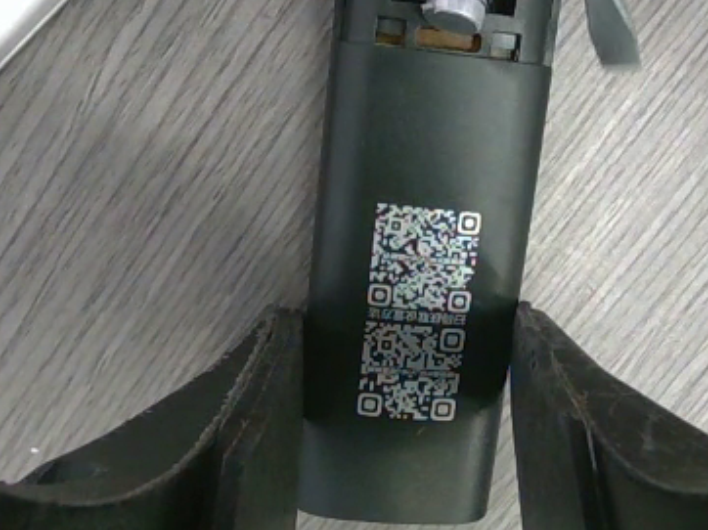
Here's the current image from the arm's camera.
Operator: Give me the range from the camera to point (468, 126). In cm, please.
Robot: Somewhere near 13.2 cm.
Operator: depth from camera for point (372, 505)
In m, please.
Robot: The depth is 0.147 m.
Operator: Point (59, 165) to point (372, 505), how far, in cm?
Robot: Approximately 8.6 cm.
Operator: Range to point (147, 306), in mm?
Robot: Its depth is about 154 mm.
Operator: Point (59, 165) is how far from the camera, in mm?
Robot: Roughly 147 mm from the viewpoint.
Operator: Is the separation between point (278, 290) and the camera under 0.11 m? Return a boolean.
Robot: False
